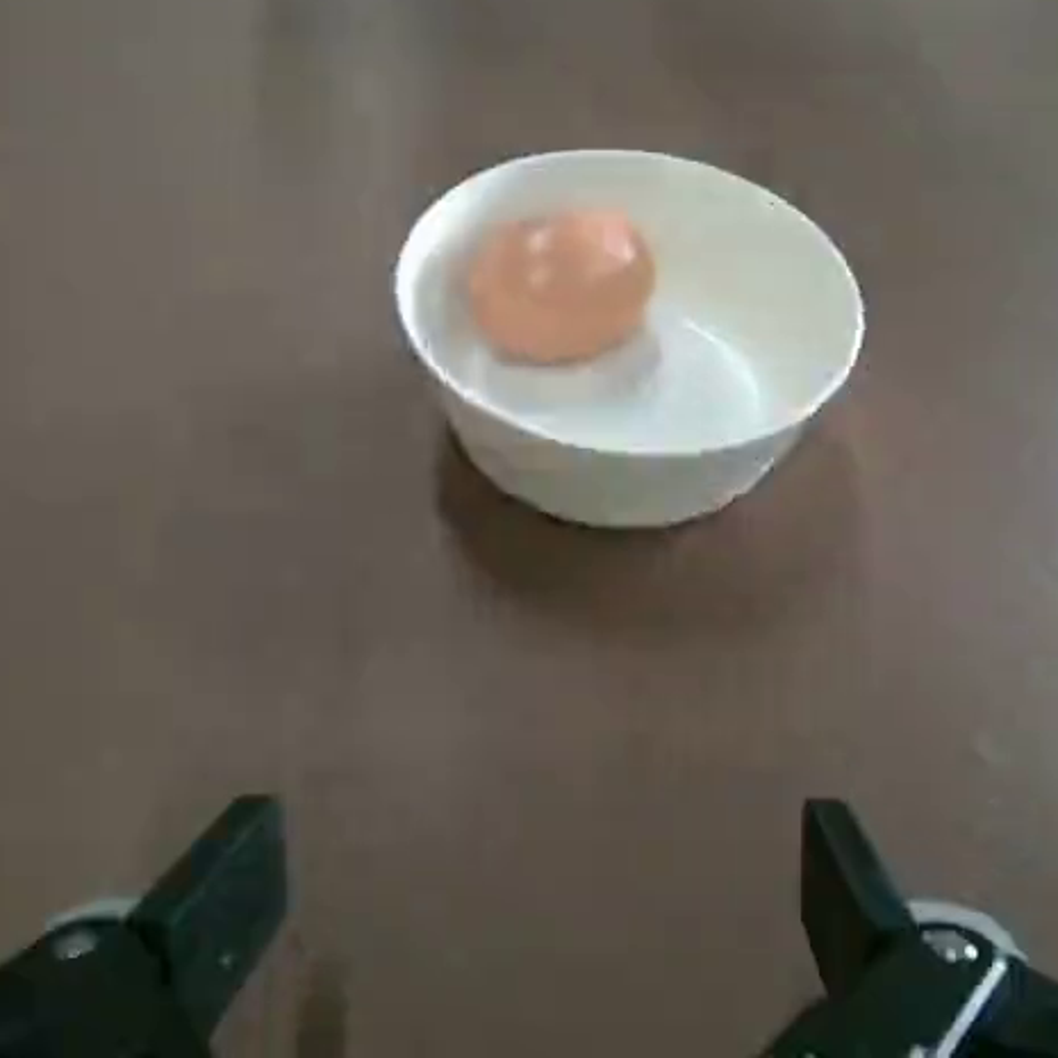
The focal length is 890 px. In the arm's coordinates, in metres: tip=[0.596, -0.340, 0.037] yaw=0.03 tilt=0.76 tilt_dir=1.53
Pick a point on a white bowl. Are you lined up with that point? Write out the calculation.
White bowl: pixel (660, 431)
Spot straight below the gripper: (547, 868)
Gap right in the image: about 0.028 m
Gap up in the image: about 0.122 m
Image right, in the arm's axes = (cos(yaw), sin(yaw)) = (cos(0.03), sin(0.03)) = (1.000, 0.030)
Image up, in the arm's axes = (-sin(yaw), cos(yaw)) = (-0.030, 1.000)
Move = gap right * image right + gap up * image up = 0.028 * (1.000, 0.030) + 0.122 * (-0.030, 1.000) = (0.024, 0.123) m
New position = tip + move = (0.596, -0.340) + (0.024, 0.123) = (0.620, -0.217) m
Length of the move = sqrt(0.024^2 + 0.123^2) = 0.125 m
Lined up (within 0.02 m)? 0.125 >= 0.02, so no
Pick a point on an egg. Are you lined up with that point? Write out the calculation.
Egg: pixel (563, 283)
Spot straight below the gripper: (547, 868)
Gap right in the image: about -0.003 m
Gap up in the image: about 0.148 m
Image right, in the arm's axes = (cos(yaw), sin(yaw)) = (cos(0.03), sin(0.03)) = (1.000, 0.030)
Image up, in the arm's axes = (-sin(yaw), cos(yaw)) = (-0.030, 1.000)
Move = gap right * image right + gap up * image up = -0.003 * (1.000, 0.030) + 0.148 * (-0.030, 1.000) = (-0.007, 0.148) m
New position = tip + move = (0.596, -0.340) + (-0.007, 0.148) = (0.589, -0.192) m
Length of the move = sqrt((-0.007)^2 + 0.148^2) = 0.148 m
Lined up (within 0.02 m)? 0.148 >= 0.02, so no
